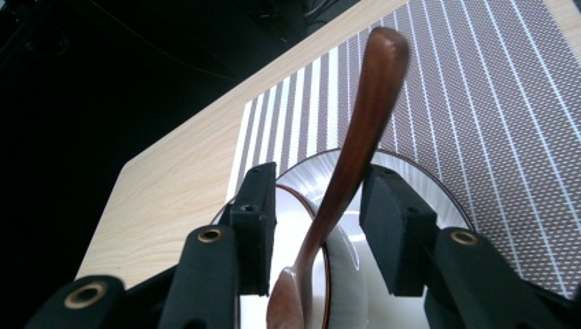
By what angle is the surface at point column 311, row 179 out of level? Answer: 57°
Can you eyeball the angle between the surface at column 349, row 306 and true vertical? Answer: 9°
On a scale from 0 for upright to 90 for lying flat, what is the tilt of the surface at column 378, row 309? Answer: 87°
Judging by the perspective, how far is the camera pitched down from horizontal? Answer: 39°
